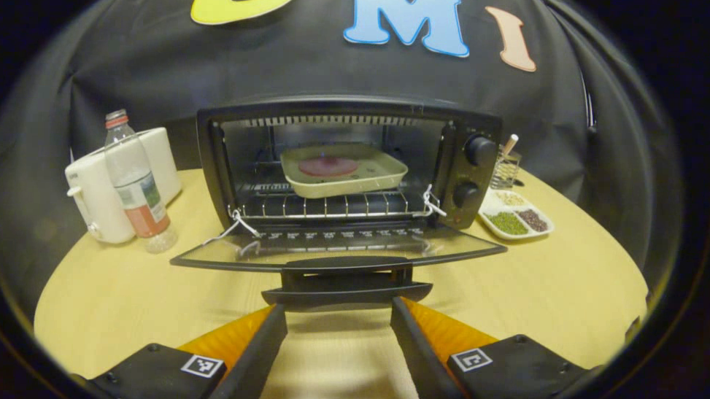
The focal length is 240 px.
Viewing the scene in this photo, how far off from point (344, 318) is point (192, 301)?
184 mm

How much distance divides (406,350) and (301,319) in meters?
0.146

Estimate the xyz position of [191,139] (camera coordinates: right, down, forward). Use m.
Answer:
(-0.440, -0.191, 0.504)

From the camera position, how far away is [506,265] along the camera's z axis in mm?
293

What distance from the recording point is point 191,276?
239 millimetres

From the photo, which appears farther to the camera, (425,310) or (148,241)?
(148,241)

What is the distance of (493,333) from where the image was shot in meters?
0.192

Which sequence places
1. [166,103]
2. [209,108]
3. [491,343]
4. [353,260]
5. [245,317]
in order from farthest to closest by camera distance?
1. [166,103]
2. [209,108]
3. [353,260]
4. [245,317]
5. [491,343]

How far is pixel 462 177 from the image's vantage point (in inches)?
10.75

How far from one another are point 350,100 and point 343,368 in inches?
11.38

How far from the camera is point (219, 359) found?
6.5 centimetres

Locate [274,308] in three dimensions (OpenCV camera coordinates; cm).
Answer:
(-5.0, 8.0, 12.9)

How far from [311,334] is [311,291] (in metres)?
0.099

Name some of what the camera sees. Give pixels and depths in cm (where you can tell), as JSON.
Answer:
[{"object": "plastic bottle", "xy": [137, 183], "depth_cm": 20.9}, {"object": "white appliance", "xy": [103, 190]}, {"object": "black electric oven", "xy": [347, 161]}, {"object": "small glass holder", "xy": [506, 168]}, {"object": "door handle", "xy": [346, 285], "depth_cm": 15.0}]

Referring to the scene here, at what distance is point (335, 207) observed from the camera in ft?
1.033

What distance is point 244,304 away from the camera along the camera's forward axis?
21.7cm

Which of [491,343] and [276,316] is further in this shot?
[276,316]

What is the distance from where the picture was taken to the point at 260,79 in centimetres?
46.2
